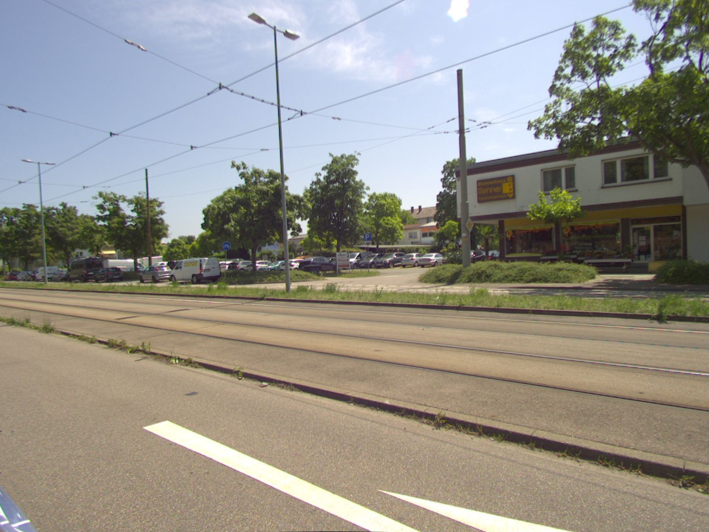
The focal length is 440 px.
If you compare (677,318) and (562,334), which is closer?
(562,334)

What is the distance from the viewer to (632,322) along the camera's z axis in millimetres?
8699

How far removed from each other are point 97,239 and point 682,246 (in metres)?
56.7

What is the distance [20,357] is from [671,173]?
1077 inches

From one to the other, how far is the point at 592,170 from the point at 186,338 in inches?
945

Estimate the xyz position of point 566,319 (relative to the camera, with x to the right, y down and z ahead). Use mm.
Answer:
(4386, 1090, 9376)

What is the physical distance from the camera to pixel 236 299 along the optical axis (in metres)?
17.0

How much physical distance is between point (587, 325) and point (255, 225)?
28257 mm

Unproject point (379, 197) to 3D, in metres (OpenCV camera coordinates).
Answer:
(3.16, -8.53, 56.63)

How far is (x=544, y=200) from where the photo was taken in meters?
23.4

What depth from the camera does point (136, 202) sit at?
45.3 m

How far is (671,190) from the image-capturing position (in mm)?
22952

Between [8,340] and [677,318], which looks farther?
[8,340]

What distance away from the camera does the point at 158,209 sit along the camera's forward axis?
1948 inches

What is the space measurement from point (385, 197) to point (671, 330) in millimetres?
49423

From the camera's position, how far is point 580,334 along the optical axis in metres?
7.86

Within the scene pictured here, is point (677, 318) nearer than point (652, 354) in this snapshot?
No

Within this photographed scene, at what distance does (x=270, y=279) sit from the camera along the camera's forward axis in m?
30.0

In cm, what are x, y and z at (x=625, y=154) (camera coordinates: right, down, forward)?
(1434, -572, 2409)

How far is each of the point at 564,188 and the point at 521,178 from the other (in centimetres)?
250

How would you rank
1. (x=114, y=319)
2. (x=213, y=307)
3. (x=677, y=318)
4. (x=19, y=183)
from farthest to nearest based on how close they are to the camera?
1. (x=19, y=183)
2. (x=213, y=307)
3. (x=114, y=319)
4. (x=677, y=318)

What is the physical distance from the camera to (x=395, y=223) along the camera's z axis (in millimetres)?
55046

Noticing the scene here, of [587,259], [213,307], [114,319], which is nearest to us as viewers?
[114,319]
